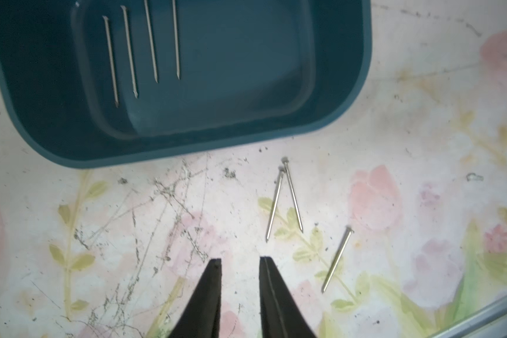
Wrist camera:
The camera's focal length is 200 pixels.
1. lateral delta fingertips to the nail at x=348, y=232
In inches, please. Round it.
Right 4 inches
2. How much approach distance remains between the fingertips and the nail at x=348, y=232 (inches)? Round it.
Approximately 4 inches
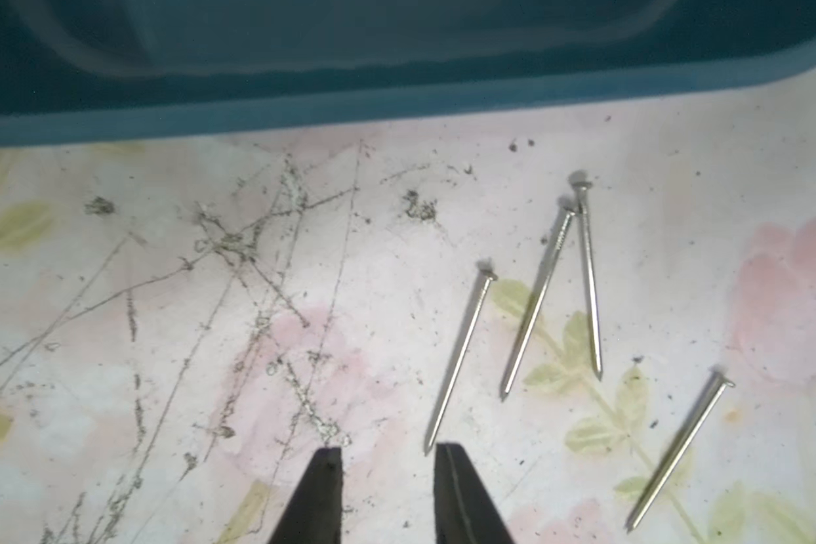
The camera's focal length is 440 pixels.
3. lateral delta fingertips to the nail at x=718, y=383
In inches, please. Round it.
Right 5 inches
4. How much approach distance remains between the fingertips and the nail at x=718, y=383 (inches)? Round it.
Approximately 3 inches
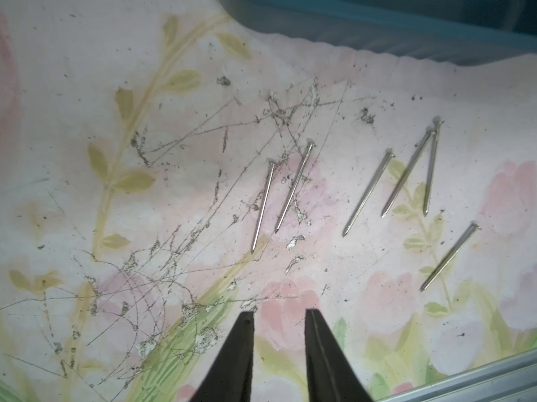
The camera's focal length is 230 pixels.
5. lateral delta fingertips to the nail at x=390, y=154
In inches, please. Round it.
Right 3 inches
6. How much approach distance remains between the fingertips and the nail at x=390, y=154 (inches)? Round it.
Approximately 5 inches
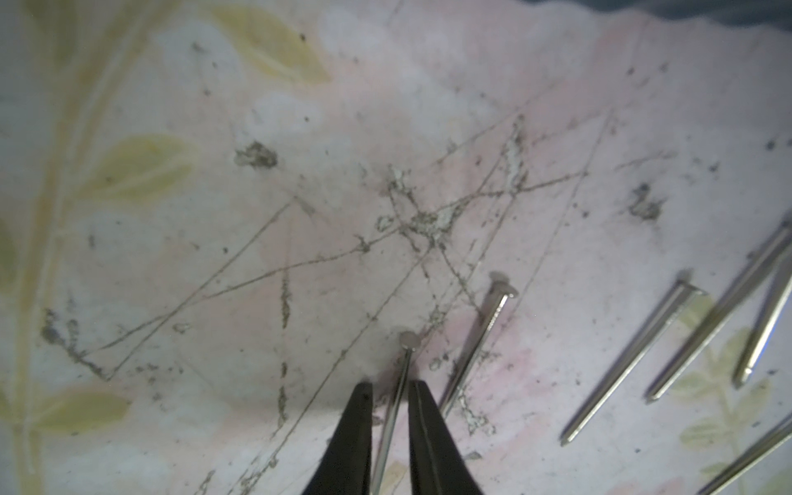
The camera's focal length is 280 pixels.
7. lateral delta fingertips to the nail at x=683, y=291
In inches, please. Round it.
Right 4 inches
